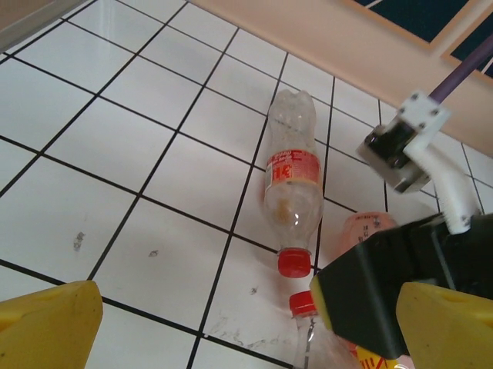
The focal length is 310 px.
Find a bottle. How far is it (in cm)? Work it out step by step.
Location: (293, 199)
Edge pixels: (266, 183), (321, 183)
Span in the image = 321 - 266 = 55 px
Actual span ≈ 5.8 cm
Distance = focal length · actual span / span in the image = 310 · 5.8 / 55 = 32.7 cm
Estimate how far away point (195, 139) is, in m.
0.367
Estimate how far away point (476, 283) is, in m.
0.141
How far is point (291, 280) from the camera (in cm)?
30.8
